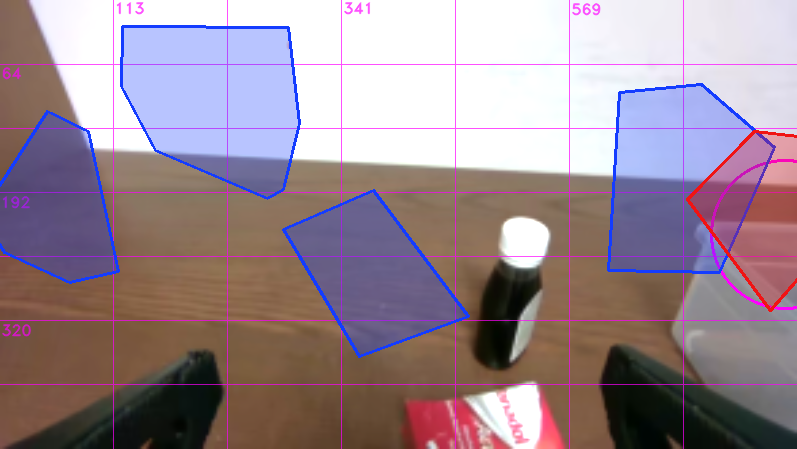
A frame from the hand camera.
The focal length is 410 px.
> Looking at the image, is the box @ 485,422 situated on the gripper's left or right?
right
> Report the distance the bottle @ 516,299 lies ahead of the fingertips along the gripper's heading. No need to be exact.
roughly 15 centimetres
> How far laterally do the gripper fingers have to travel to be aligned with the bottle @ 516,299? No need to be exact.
right: 8 centimetres
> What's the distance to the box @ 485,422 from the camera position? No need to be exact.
roughly 23 centimetres
